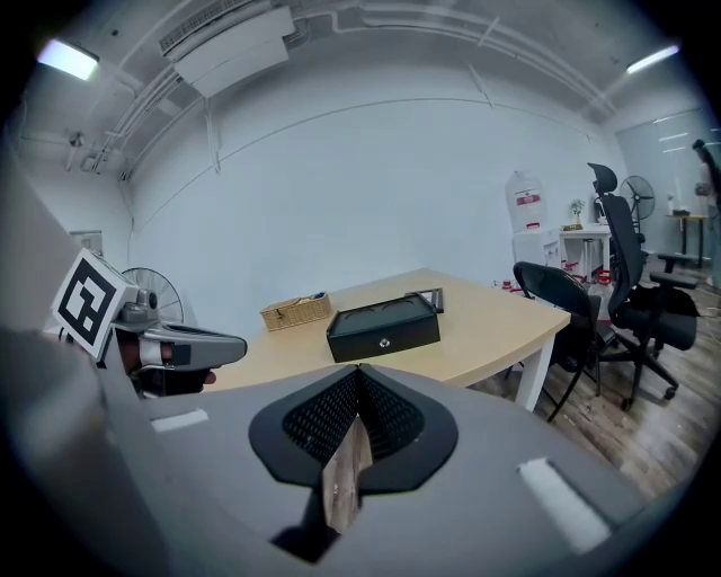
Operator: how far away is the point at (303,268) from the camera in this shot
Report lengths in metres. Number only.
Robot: 1.176
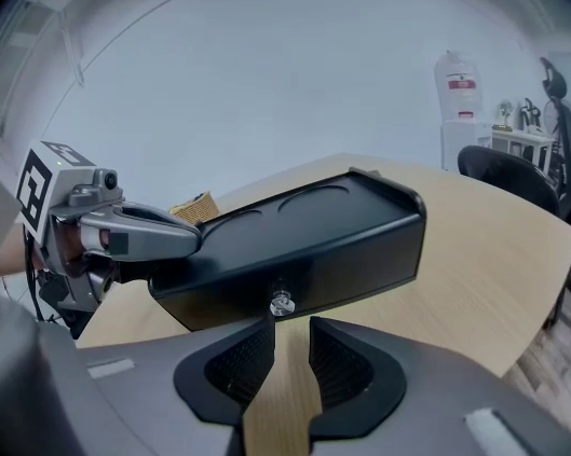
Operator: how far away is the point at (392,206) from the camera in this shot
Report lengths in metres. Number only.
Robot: 0.115
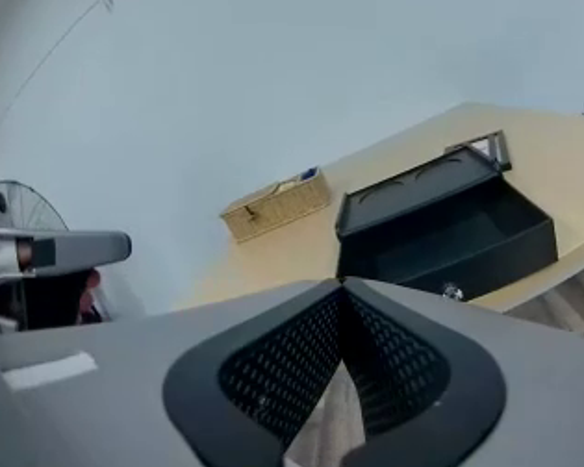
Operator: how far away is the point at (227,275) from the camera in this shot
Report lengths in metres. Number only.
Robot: 0.677
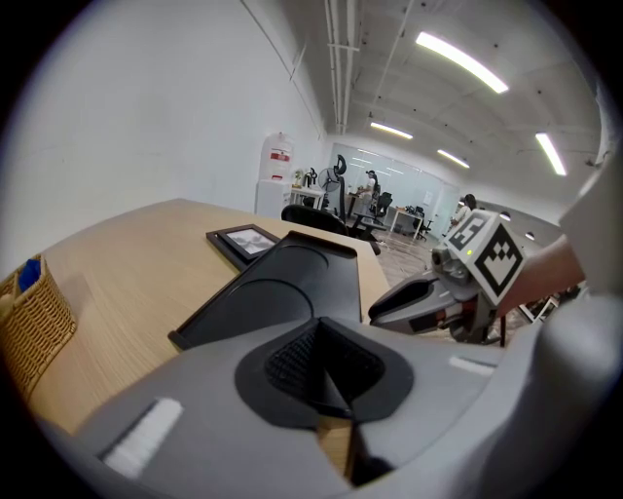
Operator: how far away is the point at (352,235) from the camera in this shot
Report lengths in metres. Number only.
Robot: 1.566
